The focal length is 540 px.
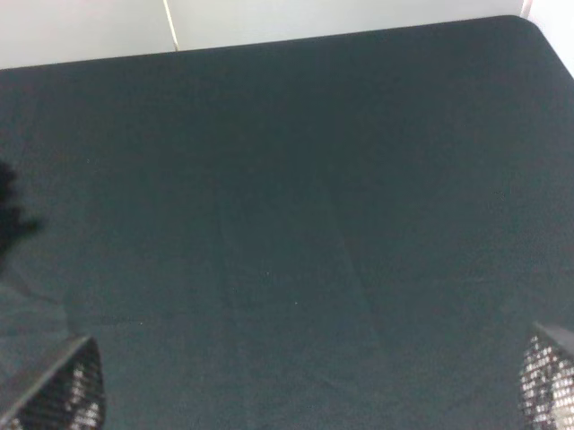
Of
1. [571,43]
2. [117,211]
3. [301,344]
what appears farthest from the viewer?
[571,43]

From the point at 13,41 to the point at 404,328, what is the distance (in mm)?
574

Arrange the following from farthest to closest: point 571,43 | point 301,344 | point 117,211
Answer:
point 571,43 > point 117,211 > point 301,344

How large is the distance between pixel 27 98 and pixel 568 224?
22.63 inches

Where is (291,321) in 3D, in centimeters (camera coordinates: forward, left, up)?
(41.1, -0.5, -7.8)

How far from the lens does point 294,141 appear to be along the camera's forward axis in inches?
21.55

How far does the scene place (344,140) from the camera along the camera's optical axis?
1.778 feet

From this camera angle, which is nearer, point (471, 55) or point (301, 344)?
point (301, 344)

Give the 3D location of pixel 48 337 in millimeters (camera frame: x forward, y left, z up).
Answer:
(416, 179, -91)

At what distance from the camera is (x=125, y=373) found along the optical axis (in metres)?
0.390

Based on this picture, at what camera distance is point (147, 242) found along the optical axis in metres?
0.472

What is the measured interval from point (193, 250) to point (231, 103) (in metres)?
0.204

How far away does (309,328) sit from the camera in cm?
40.6

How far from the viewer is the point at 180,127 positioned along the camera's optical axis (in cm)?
57.4

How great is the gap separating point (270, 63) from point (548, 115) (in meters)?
0.308

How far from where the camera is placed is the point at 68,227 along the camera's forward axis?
19.23 inches

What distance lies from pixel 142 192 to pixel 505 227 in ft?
1.071

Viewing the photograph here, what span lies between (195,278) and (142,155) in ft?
0.554

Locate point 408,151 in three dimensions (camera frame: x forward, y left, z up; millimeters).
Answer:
(525, -120, 65)

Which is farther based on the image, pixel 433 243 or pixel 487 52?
pixel 487 52

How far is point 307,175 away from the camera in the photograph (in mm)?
513

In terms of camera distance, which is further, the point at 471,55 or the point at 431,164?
the point at 471,55

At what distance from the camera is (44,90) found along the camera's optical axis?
0.634 metres
